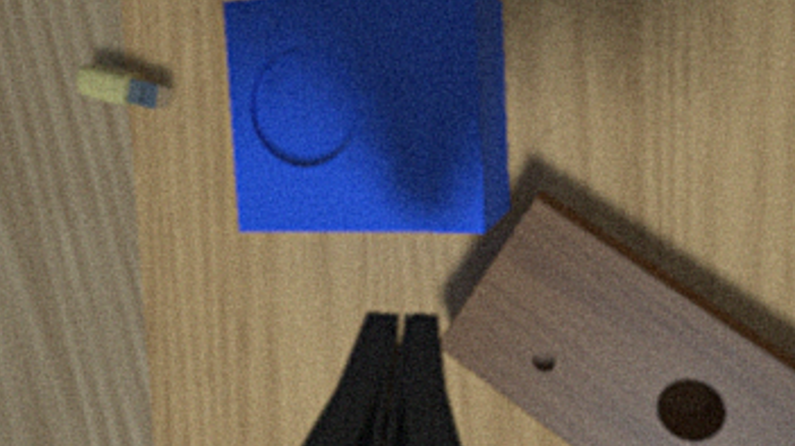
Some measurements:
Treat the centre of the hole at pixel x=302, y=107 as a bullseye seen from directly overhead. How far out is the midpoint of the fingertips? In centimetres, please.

About 6cm.

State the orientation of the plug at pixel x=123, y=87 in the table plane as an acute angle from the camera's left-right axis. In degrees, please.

About 12°.

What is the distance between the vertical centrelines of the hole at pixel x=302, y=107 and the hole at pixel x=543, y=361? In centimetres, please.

About 9cm.

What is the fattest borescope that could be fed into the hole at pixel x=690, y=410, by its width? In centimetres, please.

About 2cm.

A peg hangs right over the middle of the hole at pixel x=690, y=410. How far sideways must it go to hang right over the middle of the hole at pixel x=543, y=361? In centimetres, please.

About 4cm.

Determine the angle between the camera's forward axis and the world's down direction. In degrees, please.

About 22°.

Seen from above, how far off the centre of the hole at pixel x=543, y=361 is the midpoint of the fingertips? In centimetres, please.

About 3cm.

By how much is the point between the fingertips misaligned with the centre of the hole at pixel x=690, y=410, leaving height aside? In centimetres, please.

About 7cm.

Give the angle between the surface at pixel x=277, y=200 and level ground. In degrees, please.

About 0°.

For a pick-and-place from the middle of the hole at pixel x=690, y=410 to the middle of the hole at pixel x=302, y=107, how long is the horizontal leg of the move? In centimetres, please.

About 13cm.

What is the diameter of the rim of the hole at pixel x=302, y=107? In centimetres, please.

About 3cm.

